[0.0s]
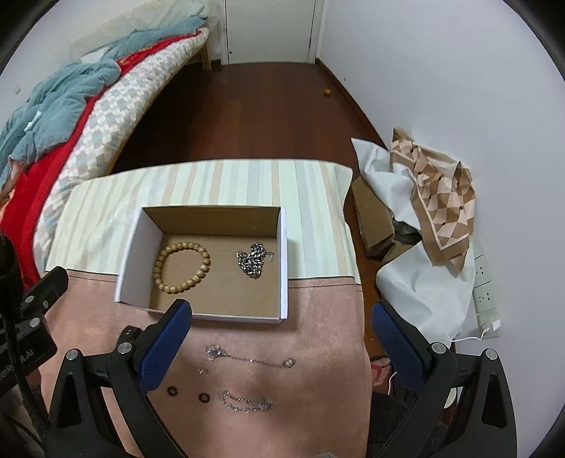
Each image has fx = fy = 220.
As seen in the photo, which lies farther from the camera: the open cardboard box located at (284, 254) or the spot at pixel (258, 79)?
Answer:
the spot at pixel (258, 79)
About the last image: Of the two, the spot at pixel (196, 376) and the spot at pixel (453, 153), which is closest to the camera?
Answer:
the spot at pixel (196, 376)
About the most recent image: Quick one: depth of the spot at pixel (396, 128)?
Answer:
714 millimeters
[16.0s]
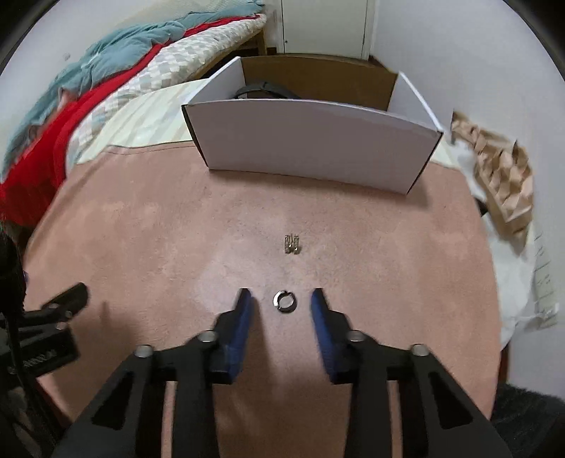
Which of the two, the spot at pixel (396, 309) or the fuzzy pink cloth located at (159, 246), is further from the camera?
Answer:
the fuzzy pink cloth located at (159, 246)
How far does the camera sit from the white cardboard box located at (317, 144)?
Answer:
143 millimeters
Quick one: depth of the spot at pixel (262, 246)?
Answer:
147 millimeters
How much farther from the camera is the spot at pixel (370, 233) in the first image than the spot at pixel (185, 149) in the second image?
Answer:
483 millimeters
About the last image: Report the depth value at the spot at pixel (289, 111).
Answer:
121 millimeters
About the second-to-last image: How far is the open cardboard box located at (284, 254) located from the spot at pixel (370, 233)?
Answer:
561 millimeters
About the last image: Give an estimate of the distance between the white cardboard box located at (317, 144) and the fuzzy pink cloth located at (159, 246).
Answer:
142 millimeters
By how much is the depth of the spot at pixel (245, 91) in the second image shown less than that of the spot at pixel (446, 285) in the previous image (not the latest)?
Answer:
360 millimeters
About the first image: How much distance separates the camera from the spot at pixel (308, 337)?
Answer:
243 millimeters
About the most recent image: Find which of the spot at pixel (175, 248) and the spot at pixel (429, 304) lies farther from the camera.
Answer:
the spot at pixel (175, 248)
